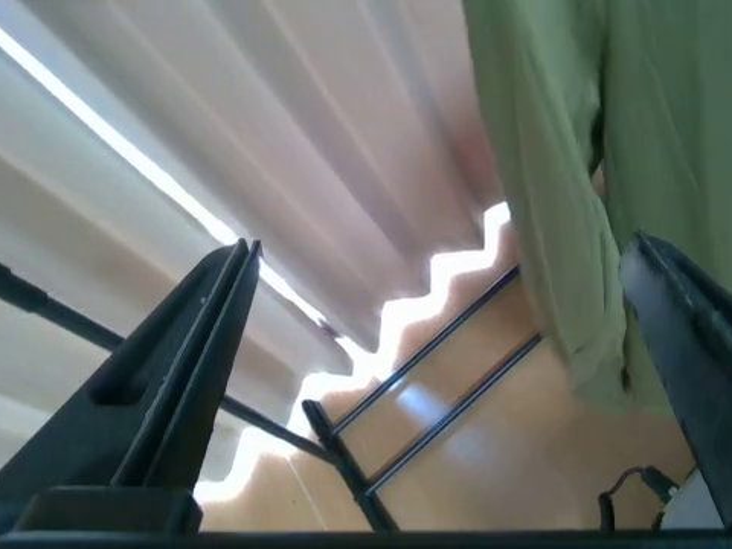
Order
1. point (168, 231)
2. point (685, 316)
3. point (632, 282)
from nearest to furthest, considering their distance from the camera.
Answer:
1. point (685, 316)
2. point (632, 282)
3. point (168, 231)

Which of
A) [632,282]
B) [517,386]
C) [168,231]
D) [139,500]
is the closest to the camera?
[139,500]

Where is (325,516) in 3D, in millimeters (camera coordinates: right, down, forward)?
(-82, 492, 1018)

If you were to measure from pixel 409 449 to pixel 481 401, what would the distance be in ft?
0.570

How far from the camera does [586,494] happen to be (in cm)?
83.3

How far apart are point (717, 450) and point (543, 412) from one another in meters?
0.894

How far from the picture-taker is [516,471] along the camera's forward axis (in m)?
0.899

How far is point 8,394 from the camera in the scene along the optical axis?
2.410ft

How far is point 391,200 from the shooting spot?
961 millimetres

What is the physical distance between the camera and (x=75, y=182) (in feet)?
2.167

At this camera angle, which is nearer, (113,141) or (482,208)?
(113,141)

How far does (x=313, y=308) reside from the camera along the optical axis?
38.39 inches

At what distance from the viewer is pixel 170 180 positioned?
68.1cm

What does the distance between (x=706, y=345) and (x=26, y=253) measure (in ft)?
2.466

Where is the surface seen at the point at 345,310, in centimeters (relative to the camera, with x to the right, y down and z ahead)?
(-4.1, 7.3, 102.3)

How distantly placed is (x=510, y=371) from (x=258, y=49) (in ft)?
2.417

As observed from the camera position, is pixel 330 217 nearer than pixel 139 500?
No

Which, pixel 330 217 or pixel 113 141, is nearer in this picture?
pixel 113 141

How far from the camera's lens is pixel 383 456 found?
40.06 inches

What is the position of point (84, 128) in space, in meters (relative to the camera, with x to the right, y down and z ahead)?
(-0.326, -0.170, 0.600)

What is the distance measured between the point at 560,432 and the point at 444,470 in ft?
0.765

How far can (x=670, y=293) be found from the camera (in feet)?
0.420

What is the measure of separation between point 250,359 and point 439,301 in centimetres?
43.2
